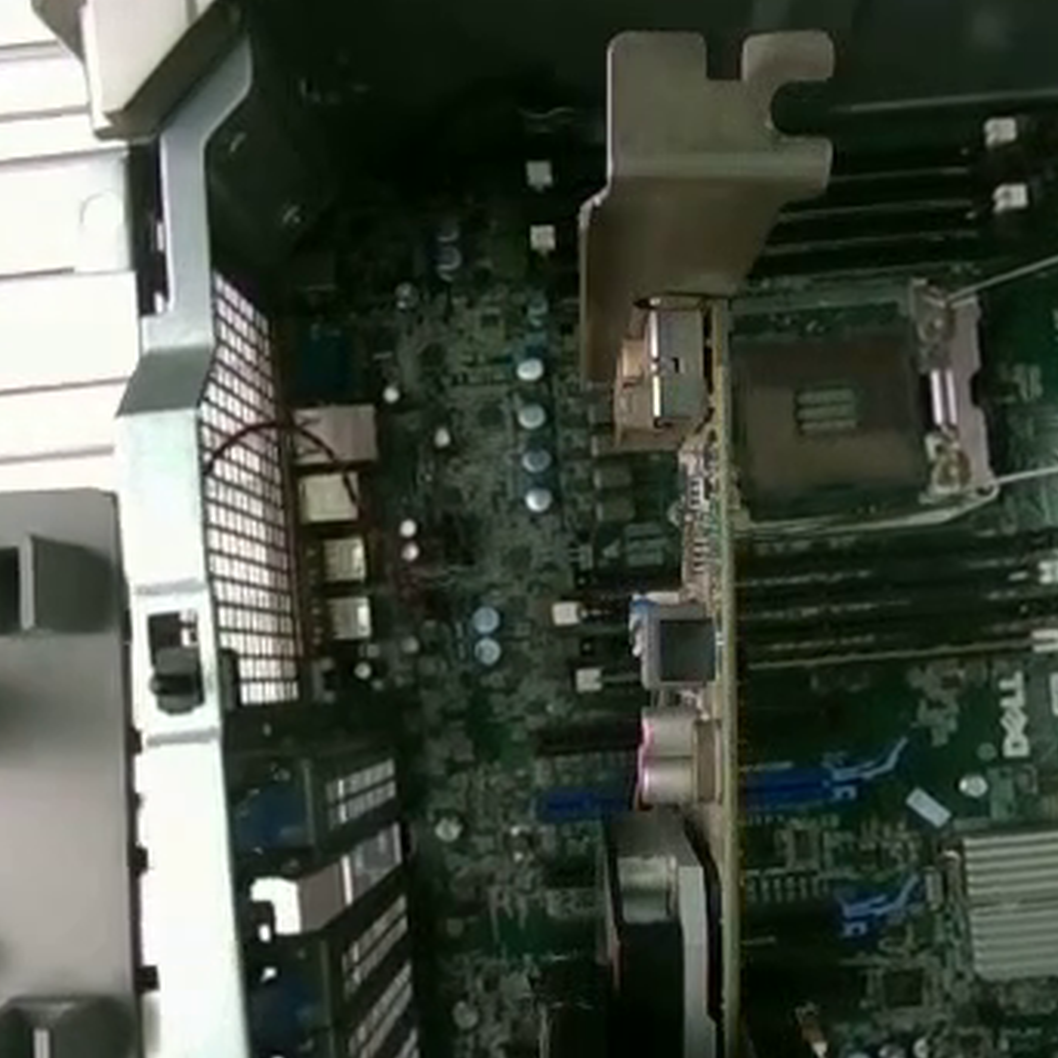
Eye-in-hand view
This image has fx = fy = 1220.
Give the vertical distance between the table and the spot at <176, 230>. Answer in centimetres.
Around 15.2 cm.

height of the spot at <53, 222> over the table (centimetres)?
Around 0.0 cm.

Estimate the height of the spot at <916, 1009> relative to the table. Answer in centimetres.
Around 1.6 cm.

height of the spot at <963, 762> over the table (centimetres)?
Around 1.5 cm.

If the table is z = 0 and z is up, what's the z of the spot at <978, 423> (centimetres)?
Around 2.9 cm.

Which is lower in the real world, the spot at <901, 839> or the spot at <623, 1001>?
The spot at <901, 839>.

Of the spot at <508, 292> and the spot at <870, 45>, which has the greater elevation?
The spot at <870, 45>.

